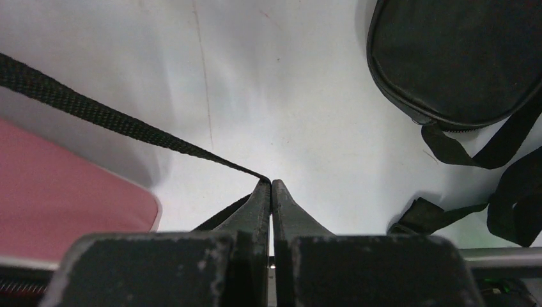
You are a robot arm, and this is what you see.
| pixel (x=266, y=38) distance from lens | 16.3 cm |
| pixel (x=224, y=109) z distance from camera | 17.9 cm |
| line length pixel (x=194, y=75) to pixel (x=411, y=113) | 13.3 cm |
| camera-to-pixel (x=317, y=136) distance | 18.4 cm |
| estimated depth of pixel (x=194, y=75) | 17.2 cm |
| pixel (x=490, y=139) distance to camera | 17.4 cm |
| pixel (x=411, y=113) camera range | 15.8 cm |
